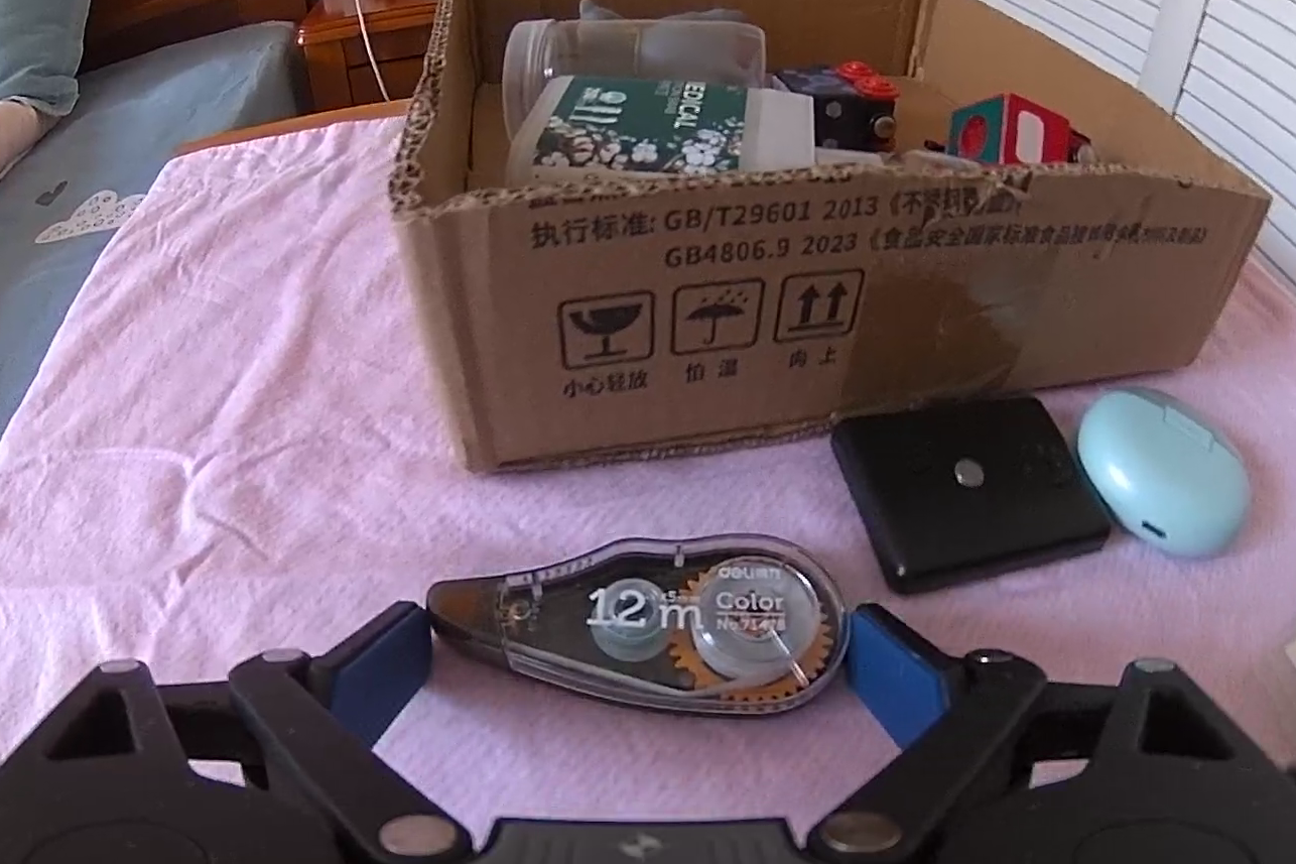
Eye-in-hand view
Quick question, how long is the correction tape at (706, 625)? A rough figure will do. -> 3 inches
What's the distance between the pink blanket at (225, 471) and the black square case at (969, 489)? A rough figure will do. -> 8 inches
